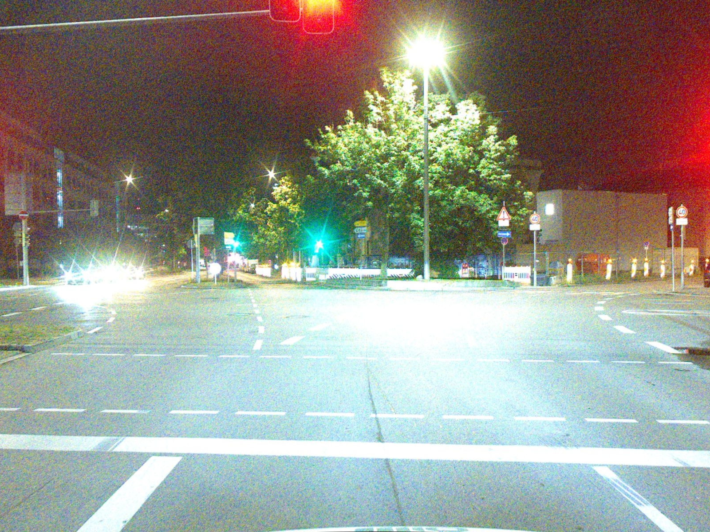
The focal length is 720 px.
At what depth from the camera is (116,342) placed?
45.3 ft

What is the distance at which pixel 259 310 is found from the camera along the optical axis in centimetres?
2249

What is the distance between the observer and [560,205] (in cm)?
7451

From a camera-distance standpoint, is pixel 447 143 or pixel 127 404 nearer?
pixel 127 404

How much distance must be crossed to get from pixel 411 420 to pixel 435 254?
4055 centimetres

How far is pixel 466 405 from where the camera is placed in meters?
7.62

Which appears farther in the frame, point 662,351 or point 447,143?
point 447,143

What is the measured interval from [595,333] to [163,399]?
32.2ft

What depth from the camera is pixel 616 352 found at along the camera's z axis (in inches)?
473

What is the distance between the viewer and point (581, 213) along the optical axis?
75.6m

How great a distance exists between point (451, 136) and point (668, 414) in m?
38.1

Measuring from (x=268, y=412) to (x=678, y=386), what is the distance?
5100mm

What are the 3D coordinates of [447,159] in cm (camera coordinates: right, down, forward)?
(541, -590, 4139)

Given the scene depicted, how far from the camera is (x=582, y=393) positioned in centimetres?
829

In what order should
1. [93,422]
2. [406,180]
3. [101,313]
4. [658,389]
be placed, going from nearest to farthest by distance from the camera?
[93,422] < [658,389] < [101,313] < [406,180]

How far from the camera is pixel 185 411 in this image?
7509mm

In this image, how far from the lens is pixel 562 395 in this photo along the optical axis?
8.17 m

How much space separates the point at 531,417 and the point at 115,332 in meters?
11.5

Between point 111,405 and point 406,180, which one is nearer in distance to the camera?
point 111,405

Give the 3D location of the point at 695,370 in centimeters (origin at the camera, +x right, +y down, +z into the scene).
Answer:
(483, 141, 1005)

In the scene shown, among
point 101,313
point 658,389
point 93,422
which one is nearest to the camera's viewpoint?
point 93,422

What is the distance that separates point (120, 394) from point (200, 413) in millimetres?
1533

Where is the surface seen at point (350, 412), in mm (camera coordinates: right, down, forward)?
(-43, 1441, 7418)
